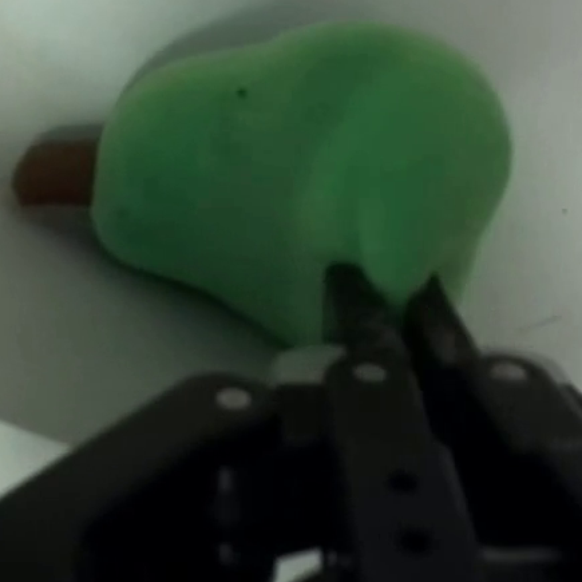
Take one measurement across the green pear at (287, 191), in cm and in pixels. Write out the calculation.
Physical span ≈ 7.9 cm
Edges: (99, 240), (510, 134)
Apparent span = √((510 - 99)² + (240 - 134)²) = 424 px
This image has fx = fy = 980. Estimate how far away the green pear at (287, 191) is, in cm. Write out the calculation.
Distance from the camera = focal length × physical span / apparent span = 980 × 7.9 / 424 = 18.3 cm
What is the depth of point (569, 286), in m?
0.237
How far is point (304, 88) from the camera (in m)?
0.169
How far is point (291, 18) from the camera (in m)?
0.210
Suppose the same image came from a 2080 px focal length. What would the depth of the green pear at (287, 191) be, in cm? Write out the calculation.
Distance from the camera = focal length × physical span / apparent span = 2080 × 7.9 / 424 = 38.8 cm
